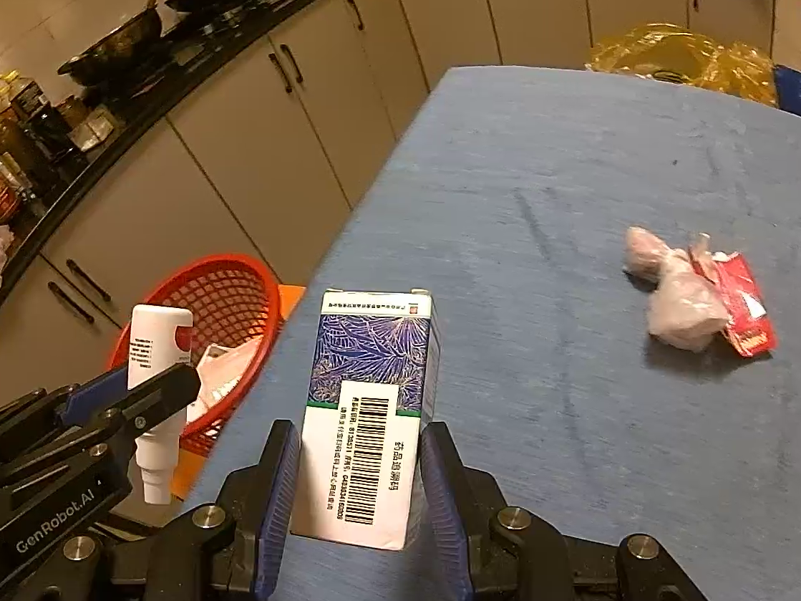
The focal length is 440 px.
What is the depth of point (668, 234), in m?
0.286
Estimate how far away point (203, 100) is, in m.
0.878
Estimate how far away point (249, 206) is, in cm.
108.9
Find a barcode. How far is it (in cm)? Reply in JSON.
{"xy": [373, 407], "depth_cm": 11.9}
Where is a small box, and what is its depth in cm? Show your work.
Location: (377, 343)
Endpoints: (348, 544), (386, 293)
Span in the image = sqrt((386 - 348)^2 + (544 - 293)^2) = 254 px
True span ≈ 7.2 cm
Depth = focal length * true span / span in the image = 440 * 7.2 / 254 = 12.5 cm
